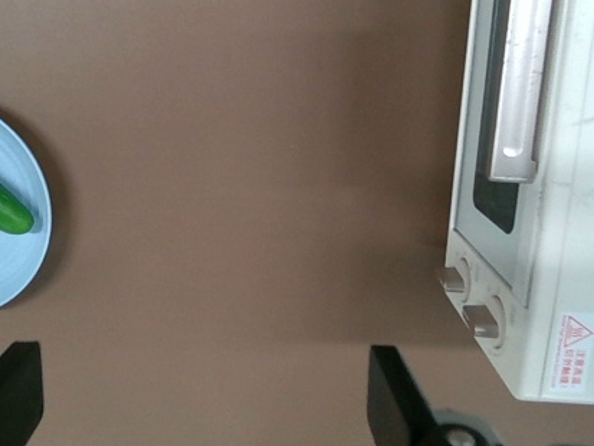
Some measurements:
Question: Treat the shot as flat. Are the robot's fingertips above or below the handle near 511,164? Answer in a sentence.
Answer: In the shot, the robot's fingertips are below the handle near 511,164.

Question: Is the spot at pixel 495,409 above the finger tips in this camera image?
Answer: No.

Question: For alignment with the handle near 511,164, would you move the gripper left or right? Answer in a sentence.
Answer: To reach the handle near 511,164, the hand has to go right.

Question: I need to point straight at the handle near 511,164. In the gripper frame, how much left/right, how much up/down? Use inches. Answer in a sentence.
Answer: It's 6.7 inches to the right and 0.9 inches up in the gripper's frame.

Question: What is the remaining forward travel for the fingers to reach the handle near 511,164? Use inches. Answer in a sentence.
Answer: Counting only the direction the gripper points, the handle near 511,164 is ahead of the jaw tips by 7.5 inches.

